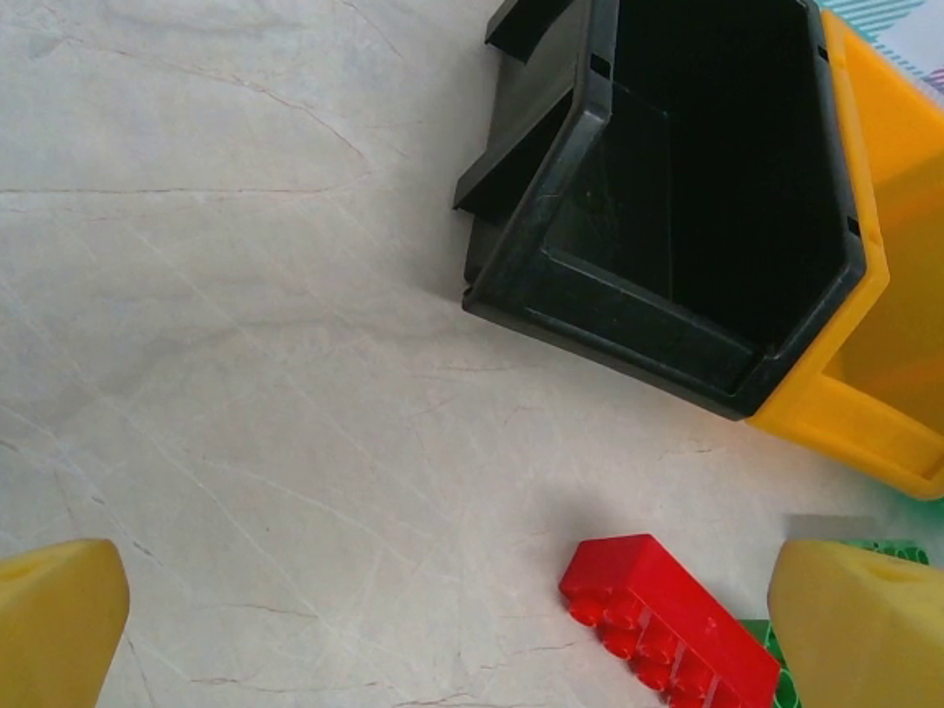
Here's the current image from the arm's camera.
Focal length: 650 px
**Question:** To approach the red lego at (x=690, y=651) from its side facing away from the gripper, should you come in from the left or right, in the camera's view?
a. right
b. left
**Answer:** a.

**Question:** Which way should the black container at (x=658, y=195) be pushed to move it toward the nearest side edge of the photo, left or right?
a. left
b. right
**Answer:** b.

